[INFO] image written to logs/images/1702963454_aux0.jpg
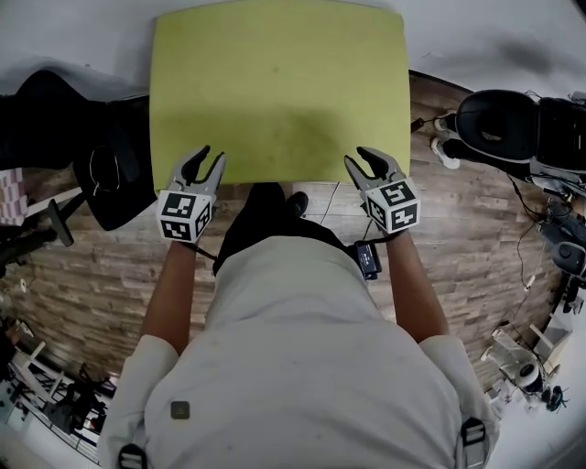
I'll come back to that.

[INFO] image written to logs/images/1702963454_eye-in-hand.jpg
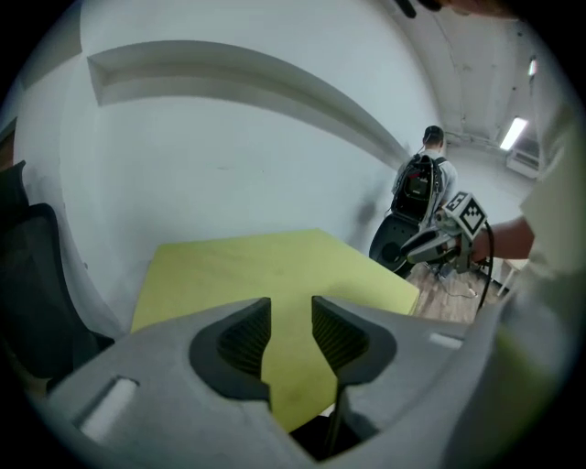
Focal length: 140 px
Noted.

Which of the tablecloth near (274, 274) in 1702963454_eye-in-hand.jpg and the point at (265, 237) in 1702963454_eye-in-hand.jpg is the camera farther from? the point at (265, 237) in 1702963454_eye-in-hand.jpg
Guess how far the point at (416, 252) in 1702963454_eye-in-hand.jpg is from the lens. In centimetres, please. 22.2 centimetres
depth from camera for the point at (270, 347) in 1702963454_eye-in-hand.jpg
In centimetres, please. 20.6 centimetres
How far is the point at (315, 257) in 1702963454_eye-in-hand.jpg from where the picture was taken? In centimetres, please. 51.5 centimetres
